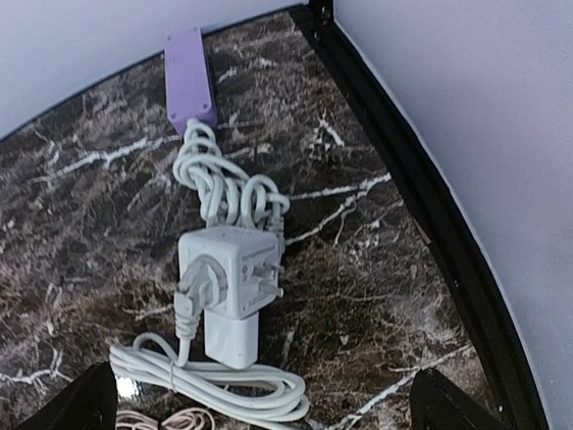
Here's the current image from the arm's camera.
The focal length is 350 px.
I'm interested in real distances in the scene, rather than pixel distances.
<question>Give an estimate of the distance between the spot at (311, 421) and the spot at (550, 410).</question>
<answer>247 mm.</answer>
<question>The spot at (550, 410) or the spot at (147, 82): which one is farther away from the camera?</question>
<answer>The spot at (147, 82).</answer>
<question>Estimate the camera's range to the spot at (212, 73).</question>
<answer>407 mm.</answer>
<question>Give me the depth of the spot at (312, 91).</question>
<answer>378 mm.</answer>
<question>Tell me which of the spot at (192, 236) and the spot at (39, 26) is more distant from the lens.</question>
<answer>The spot at (39, 26).</answer>
